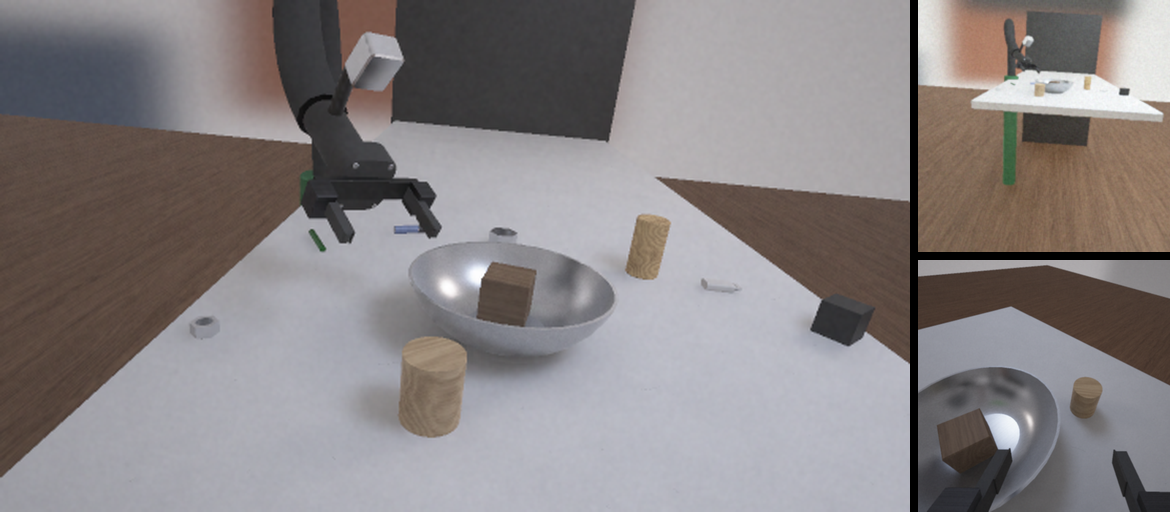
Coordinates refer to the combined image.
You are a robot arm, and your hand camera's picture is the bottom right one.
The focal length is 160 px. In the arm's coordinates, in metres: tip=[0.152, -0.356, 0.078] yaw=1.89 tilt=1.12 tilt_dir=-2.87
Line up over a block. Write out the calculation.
Block: pixel (965, 440)
Where the gripper would land if it went straight down: (1056, 484)
Error right in the picture ≈ -0.093 m
Error up in the picture ≈ 0.023 m
Picture right, in the arm's axes = (cos(yaw), sin(yaw)) = (cos(1.89), sin(1.89)) = (-0.314, 0.949)
Picture up, in the arm's axes = (-sin(yaw), cos(yaw)) = (-0.949, -0.314)
Move = error right · picture right + error up · picture up = -0.093 · (-0.314, 0.949) + 0.023 · (-0.949, -0.314) = (0.007, -0.095) m
Target = tip + move = (0.152, -0.356) + (0.007, -0.095) = (0.159, -0.451) m
Distance to move = √(0.007² + (-0.095)²) = 0.095 m
Lined up to begin with (within 0.02 m)? 0.095 ≥ 0.02, so no
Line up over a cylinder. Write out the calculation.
Cylinder: pixel (1085, 397)
Where the gripper would land if it went straight down: (1056, 484)
Error right in the picture ≈ 0.031 m
Error up in the picture ≈ 0.091 m
Picture right, in the arm's axes = (cos(yaw), sin(yaw)) = (cos(1.89), sin(1.89)) = (-0.314, 0.949)
Picture up, in the arm's axes = (-sin(yaw), cos(yaw)) = (-0.949, -0.314)
Move = error right · picture right + error up · picture up = 0.031 · (-0.314, 0.949) + 0.091 · (-0.949, -0.314) = (-0.096, 0.001) m
Target = tip + move = (0.152, -0.356) + (-0.096, 0.001) = (0.056, -0.355) m
Distance to move = √((-0.096)² + 0.001²) = 0.096 m
Lined up to begin with (within 0.02 m)? 0.096 ≥ 0.02, so no
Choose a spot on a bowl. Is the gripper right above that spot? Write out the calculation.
Bowl: pixel (1008, 417)
Where the gripper would land if it went straight down: (1056, 484)
Error right in the picture ≈ -0.075 m
Error up in the picture ≈ 0.080 m
Picture right, in the arm's axes = (cos(yaw), sin(yaw)) = (cos(1.89), sin(1.89)) = (-0.314, 0.949)
Picture up, in the arm's axes = (-sin(yaw), cos(yaw)) = (-0.949, -0.314)
Move = error right · picture right + error up · picture up = -0.075 · (-0.314, 0.949) + 0.080 · (-0.949, -0.314) = (-0.052, -0.096) m
Target = tip + move = (0.152, -0.356) + (-0.052, -0.096) = (0.100, -0.452) m
Distance to move = √((-0.052)² + (-0.096)²) = 0.109 m
Lined up (within 0.02 m)? 0.109 ≥ 0.02, so no
